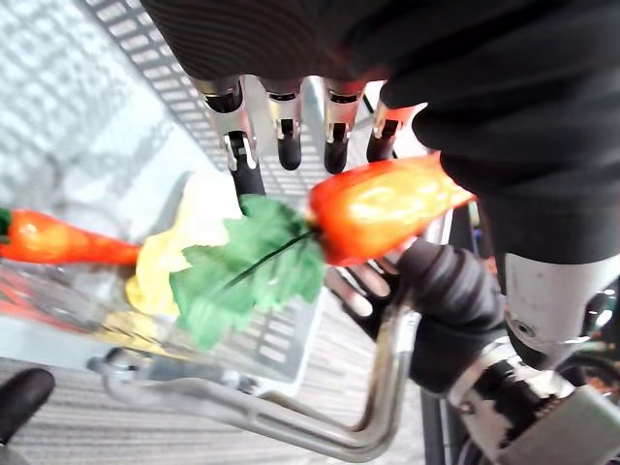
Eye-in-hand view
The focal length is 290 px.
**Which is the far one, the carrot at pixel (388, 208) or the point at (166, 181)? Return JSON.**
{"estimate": "point at (166, 181)"}

